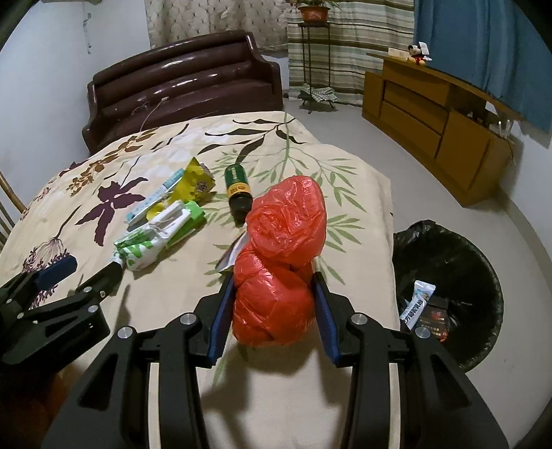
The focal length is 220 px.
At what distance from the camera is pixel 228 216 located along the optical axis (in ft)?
0.671

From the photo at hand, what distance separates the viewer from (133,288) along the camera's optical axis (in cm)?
15.5

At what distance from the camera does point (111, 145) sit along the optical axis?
1.533ft

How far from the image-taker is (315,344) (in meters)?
0.121

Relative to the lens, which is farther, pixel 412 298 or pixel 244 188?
pixel 412 298

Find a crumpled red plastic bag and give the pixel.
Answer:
(285, 243)

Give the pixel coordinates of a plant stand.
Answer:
[315,24]

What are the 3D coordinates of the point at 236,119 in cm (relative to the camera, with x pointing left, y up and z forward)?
(8.3, 22.4, 42.1)

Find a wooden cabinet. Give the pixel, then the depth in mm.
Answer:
(437,116), 959 mm

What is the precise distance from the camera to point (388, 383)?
44mm

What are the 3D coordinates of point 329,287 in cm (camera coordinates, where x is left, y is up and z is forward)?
(-3.8, -4.4, 14.6)

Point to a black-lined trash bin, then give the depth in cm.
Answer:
(447, 285), 29.8 cm

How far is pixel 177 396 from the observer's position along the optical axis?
0.040 metres

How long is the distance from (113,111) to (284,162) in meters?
2.313

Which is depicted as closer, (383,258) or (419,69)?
(383,258)

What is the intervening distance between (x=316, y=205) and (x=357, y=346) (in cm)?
6.7

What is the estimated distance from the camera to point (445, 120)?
905mm

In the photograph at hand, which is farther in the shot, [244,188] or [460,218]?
[460,218]

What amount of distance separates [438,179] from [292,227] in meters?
1.533

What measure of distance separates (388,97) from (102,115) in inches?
103.53

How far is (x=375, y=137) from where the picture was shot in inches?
60.95
